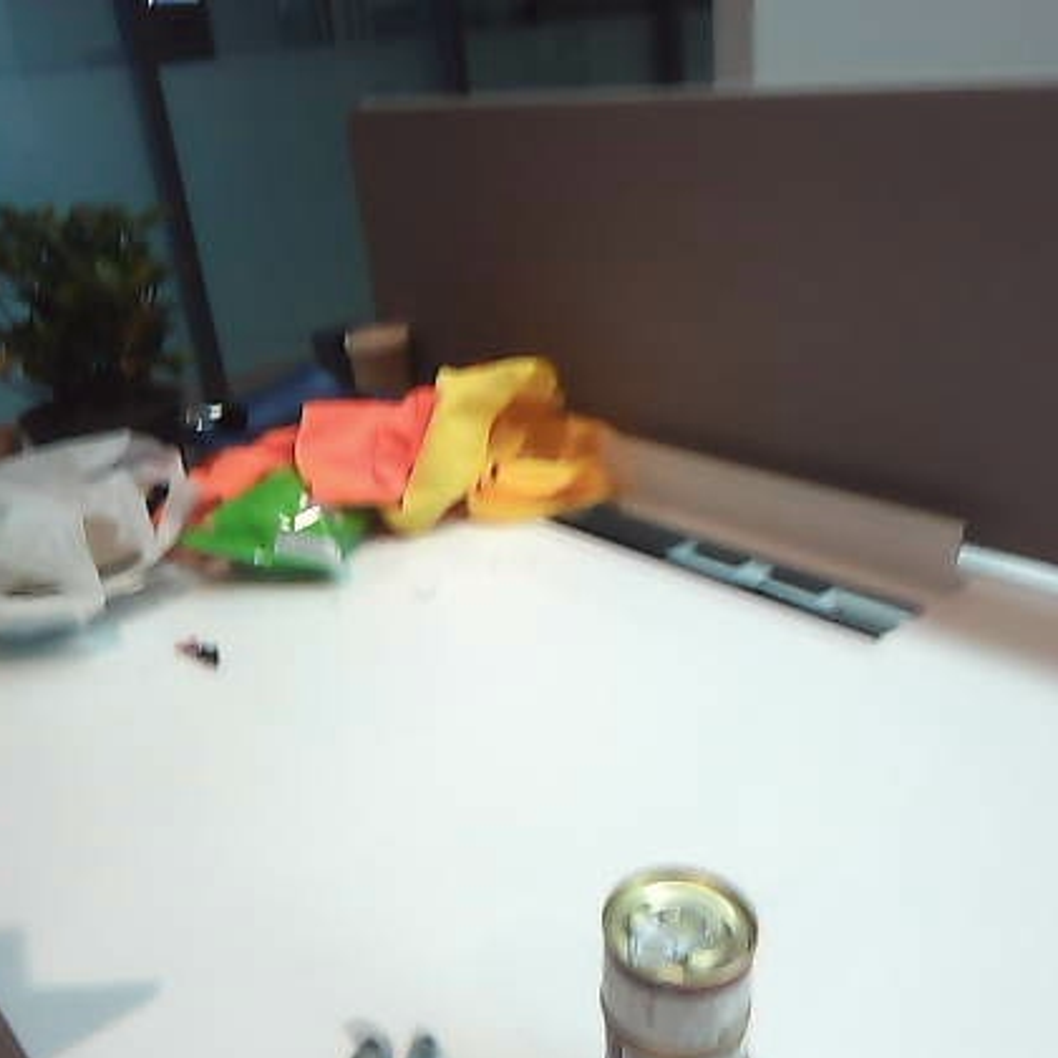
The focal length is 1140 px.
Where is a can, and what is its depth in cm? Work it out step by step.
Pixel: (678, 1026)
Edge pixels: (603, 1027), (749, 1027)
Size in the image = 749 - 603 = 146 px
True size ≈ 5.1 cm
Depth = focal length × true size / size in the image = 1140 × 5.1 / 146 = 39.8 cm
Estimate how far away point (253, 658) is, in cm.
83.1
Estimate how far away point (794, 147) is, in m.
0.810
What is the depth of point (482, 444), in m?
1.023
